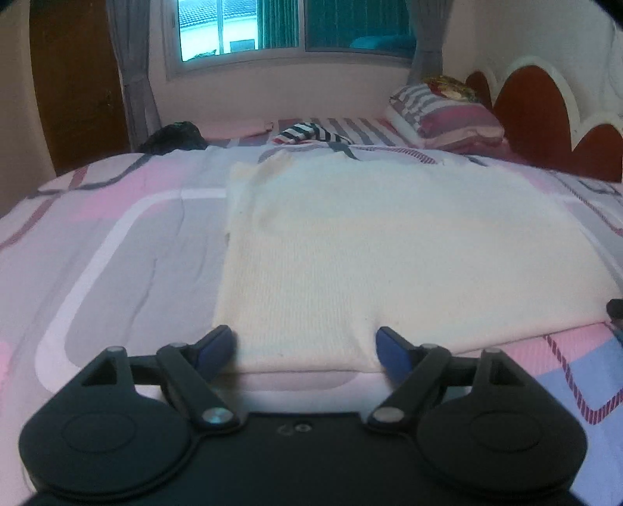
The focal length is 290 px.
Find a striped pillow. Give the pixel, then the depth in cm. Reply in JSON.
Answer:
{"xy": [448, 113], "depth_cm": 110.9}

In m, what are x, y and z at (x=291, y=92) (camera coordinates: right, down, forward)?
(-0.084, -1.048, 1.556)

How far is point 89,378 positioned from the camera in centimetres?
6.6

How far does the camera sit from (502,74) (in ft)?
3.672

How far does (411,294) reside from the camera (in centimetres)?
17.4

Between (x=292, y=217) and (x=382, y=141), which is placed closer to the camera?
(x=292, y=217)

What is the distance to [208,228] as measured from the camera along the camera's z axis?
0.234 meters

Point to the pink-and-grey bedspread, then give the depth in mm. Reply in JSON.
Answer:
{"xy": [129, 249], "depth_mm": 214}

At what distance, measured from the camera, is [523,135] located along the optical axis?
110.0 cm

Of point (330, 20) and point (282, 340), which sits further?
point (330, 20)

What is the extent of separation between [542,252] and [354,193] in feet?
0.662

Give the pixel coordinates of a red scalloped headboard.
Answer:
(541,113)

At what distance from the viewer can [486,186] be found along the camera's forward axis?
304mm

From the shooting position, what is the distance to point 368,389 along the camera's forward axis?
4.98 inches

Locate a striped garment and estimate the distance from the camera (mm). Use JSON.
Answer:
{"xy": [312, 133], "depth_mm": 816}

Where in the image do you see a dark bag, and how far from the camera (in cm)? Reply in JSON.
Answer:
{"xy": [173, 136], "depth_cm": 70.5}

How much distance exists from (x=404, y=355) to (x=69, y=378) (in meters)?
0.183

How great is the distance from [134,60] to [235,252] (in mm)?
1786

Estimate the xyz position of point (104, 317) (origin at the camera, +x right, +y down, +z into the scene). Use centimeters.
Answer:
(-13.4, 3.6, 15.7)

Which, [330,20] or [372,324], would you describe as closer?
[372,324]

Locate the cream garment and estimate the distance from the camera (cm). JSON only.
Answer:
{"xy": [389, 253], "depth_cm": 20.7}

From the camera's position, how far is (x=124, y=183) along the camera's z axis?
0.323 meters

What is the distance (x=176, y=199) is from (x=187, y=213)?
0.039 metres
